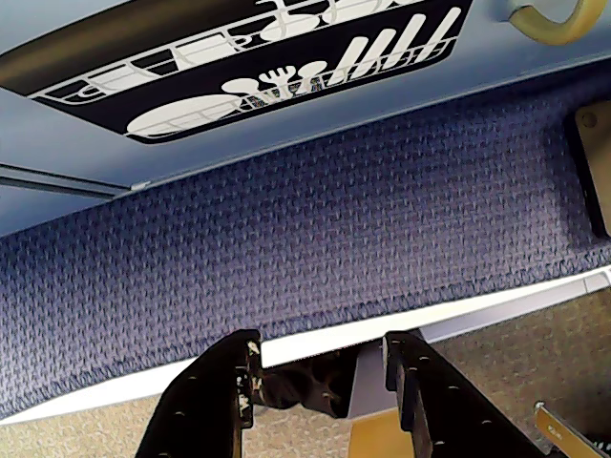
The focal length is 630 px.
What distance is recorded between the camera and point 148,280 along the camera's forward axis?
0.246 meters

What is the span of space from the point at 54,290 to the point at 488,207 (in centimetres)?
17.5

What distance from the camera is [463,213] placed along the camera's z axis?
23.7 centimetres

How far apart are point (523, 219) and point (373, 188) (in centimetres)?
5.9

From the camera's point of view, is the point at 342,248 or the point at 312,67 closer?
the point at 312,67

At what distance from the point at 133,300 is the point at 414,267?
0.368ft

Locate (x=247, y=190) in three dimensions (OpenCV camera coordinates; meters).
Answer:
(-0.031, -0.014, 0.240)

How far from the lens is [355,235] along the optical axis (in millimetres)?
240

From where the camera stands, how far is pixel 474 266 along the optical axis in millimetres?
240

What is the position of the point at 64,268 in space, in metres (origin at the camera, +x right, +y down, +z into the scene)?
(-0.106, 0.017, 0.247)

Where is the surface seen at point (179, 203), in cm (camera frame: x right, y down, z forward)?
(-5.7, -0.9, 24.2)

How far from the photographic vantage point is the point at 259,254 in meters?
0.243

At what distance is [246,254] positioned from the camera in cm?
24.3

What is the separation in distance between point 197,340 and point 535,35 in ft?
0.553

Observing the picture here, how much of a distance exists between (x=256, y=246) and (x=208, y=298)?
28 millimetres

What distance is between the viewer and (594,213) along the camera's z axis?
23.3 cm

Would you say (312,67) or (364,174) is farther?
(364,174)

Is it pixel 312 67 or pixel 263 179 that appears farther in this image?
pixel 263 179

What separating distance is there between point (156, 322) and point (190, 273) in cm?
2.5

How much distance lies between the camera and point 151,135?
18.7cm

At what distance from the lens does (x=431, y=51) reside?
0.175m
